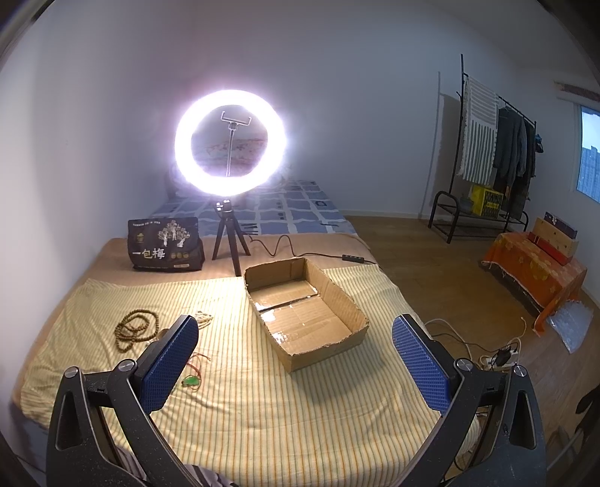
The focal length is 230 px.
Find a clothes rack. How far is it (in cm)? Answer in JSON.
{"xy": [471, 230], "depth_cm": 189.1}
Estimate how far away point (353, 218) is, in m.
1.968
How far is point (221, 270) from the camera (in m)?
0.629
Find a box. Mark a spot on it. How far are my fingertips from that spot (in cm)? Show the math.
Where the fingertips would meet: pixel (297, 312), depth ≈ 12.9 cm
Box: pixel (311, 321), depth ≈ 46.6 cm
Ahead = object depth - fingertip depth = 46.6 - 12.9 = 33.7 cm
Right of the fingertips ≈ 3.3 cm
Down from the fingertips ≈ 11.6 cm
Distance = sqrt(ahead^2 + right^2 + down^2) = sqrt(33.7^2 + 3.3^2 + 11.6^2) = 35.8 cm
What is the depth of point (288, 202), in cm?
123.2
